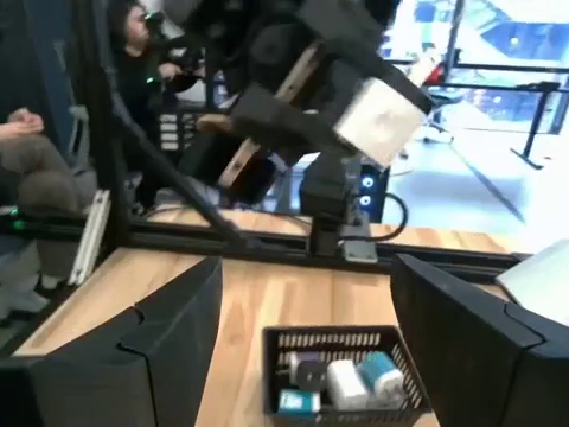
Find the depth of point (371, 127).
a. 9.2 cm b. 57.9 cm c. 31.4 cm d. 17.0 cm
d
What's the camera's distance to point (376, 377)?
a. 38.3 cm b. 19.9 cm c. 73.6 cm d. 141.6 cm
a
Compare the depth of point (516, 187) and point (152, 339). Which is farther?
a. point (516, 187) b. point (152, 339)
a
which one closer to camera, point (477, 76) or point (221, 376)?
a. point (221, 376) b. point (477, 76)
a
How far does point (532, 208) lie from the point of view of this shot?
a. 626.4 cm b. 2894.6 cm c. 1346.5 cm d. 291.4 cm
d
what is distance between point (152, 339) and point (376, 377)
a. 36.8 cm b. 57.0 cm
a
